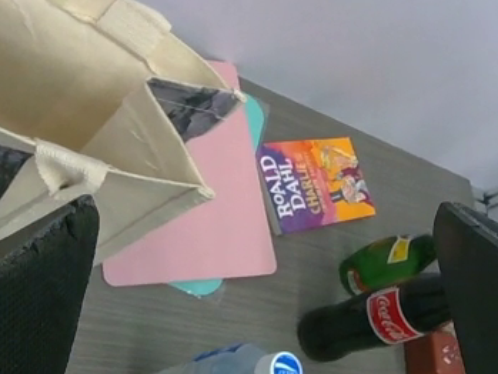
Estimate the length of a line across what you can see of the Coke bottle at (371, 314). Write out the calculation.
Actual size ≈ 5.6 cm
Endpoints: (365, 294), (381, 346)
Size in pixels = √((381 − 365)² + (346 − 294)²) = 54 px
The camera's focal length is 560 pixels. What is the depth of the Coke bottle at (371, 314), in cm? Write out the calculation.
Distance = focal length × actual size / size in pixels = 560 × 5.6 / 54 = 58.1 cm
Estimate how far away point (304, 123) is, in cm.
87.1
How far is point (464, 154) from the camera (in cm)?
102.0
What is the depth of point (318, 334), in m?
0.662
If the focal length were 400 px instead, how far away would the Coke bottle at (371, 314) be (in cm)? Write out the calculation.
Distance = focal length × actual size / size in pixels = 400 × 5.6 / 54 = 41.5 cm
